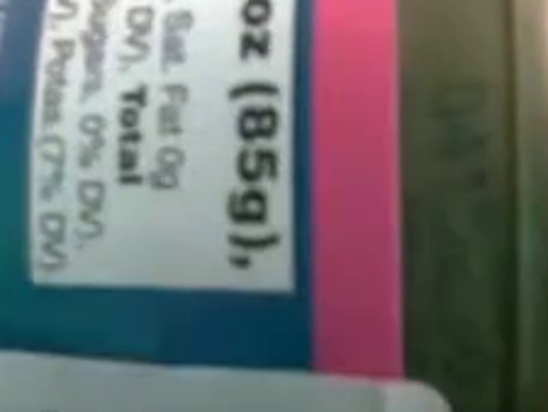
What's the camera's distance to the point at <86, 335>?

roughly 5.9 cm

If you measured straight from the point at <308, 157> to the point at <427, 35> with a ruler, what would you get?

roughly 1.1 cm

Estimate depth: the point at <108, 35>.

roughly 6.0 cm

Work out how far the point at <456, 127> is from the camera's viewpoint.

roughly 5.5 cm

From this vantage point, how far off is the point at <115, 320>?

roughly 5.8 cm

